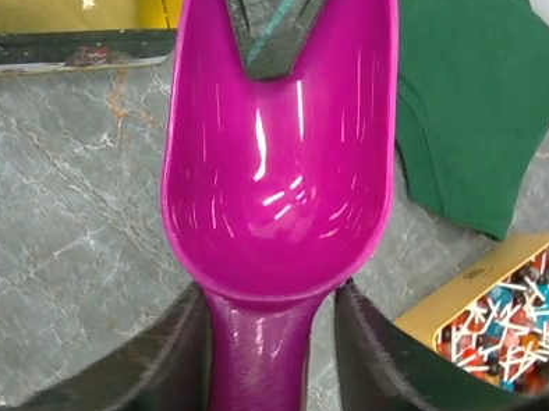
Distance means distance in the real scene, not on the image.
Tell me the distance between the point at x=46, y=296 and the point at x=369, y=173. Answer in a sentence.
I'd say 241mm.
Where along the depth axis is the point at x=80, y=194, counting from the camera? Answer in a sentence.
The depth is 325mm.
Measured from the camera, is the point at x=156, y=120 farther than the point at x=369, y=173? (Y/N)
Y
The point at x=441, y=376 — depth? Tell me briefly.
About 82mm.
Find how much deeper the point at x=46, y=296 is than the point at x=248, y=180 in this image. Tell me briefly.
167mm, approximately.
How far is the point at x=156, y=120 away from the point at x=219, y=371? Tell me briefly.
Estimated: 255mm.
i need the depth for the point at x=219, y=371
Answer in a sentence.
It's 124mm away.
